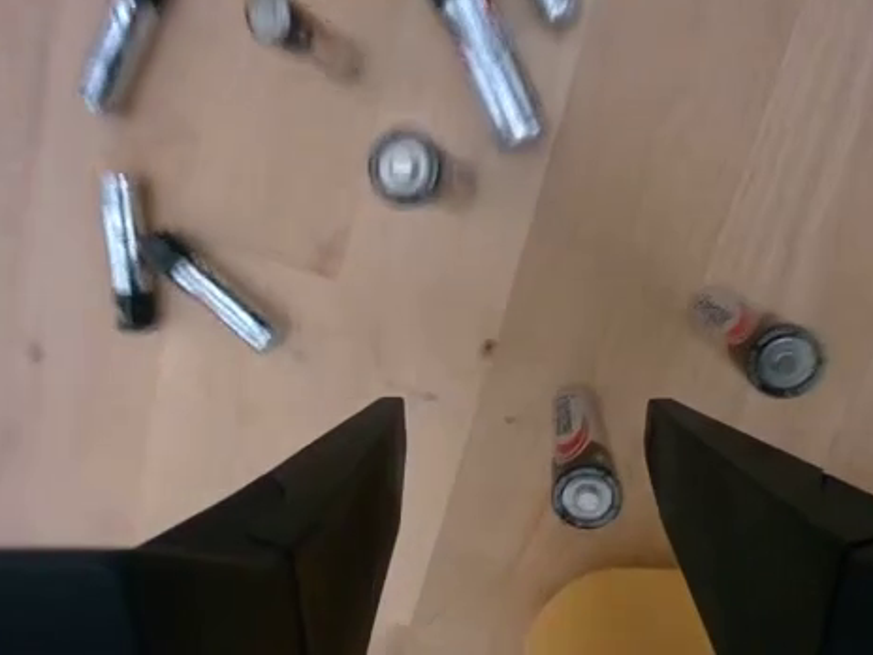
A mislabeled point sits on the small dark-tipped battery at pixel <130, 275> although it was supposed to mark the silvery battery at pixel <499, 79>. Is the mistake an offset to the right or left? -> left
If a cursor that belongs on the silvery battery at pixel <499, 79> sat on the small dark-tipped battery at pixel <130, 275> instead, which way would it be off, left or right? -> left
